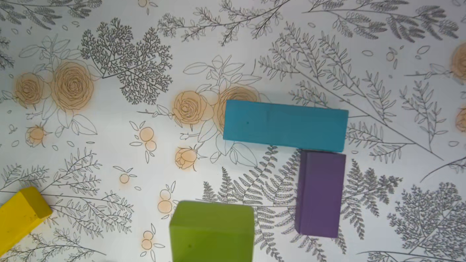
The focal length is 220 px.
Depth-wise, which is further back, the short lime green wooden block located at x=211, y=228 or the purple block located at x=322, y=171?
The purple block.
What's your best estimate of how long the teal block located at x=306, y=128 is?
8.9 centimetres.
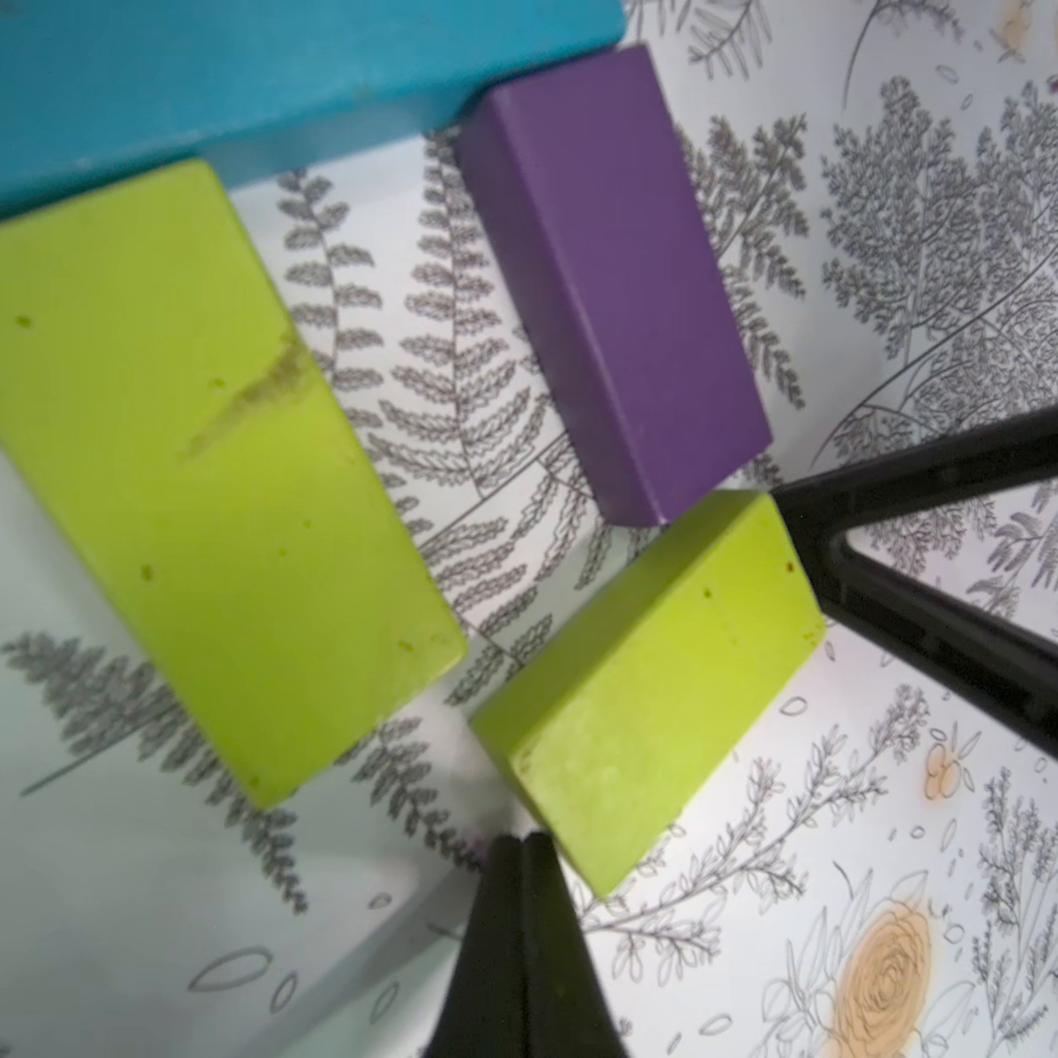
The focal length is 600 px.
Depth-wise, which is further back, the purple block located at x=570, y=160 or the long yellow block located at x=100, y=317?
The purple block.
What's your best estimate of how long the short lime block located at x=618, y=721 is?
5.8 centimetres.
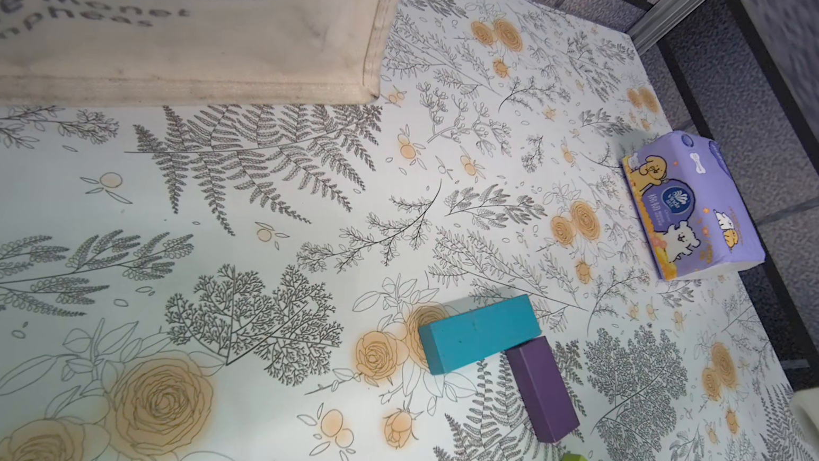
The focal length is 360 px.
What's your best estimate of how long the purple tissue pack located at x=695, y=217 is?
13.7 centimetres.
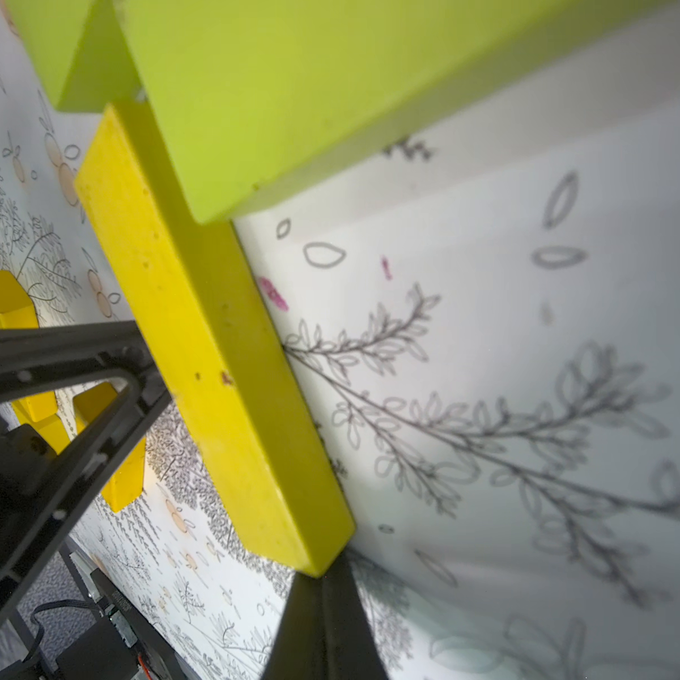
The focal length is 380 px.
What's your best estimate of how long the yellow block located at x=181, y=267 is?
8.9 centimetres.
